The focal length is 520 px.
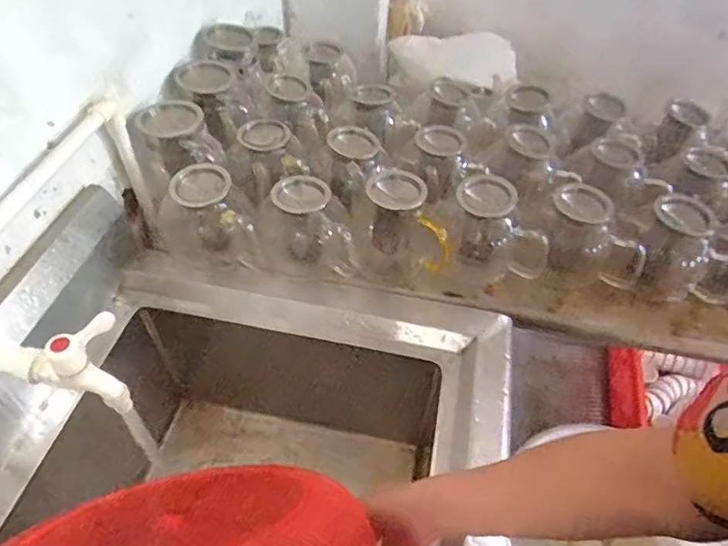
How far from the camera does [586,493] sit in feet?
1.397

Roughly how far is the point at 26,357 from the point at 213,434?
0.503m

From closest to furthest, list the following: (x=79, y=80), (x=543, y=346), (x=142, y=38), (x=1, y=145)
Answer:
(x=1, y=145)
(x=79, y=80)
(x=142, y=38)
(x=543, y=346)

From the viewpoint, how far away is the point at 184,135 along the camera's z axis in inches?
31.32

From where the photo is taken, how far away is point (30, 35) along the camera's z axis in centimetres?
60.5

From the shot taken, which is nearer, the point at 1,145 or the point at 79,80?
the point at 1,145

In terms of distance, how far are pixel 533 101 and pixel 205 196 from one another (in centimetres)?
60.2

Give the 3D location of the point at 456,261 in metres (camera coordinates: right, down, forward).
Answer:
(0.141, -0.018, 0.799)

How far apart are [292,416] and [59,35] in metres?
0.662

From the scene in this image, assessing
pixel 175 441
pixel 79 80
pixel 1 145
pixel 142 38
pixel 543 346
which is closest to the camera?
pixel 1 145

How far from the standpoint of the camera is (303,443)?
932 mm

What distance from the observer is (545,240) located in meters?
0.752

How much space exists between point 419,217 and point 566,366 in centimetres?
74.3

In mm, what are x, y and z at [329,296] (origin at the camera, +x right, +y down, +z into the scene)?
(-50, 34, 763)

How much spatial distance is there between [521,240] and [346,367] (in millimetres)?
316

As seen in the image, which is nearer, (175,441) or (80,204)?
(80,204)

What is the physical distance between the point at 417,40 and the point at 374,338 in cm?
96.1

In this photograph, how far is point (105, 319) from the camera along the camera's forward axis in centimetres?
45.5

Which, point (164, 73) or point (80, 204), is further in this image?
point (164, 73)

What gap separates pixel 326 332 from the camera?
2.428ft

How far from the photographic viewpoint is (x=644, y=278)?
77.1 centimetres

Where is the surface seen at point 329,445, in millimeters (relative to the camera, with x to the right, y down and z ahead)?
(-60, 305, 928)

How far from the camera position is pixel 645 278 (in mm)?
772
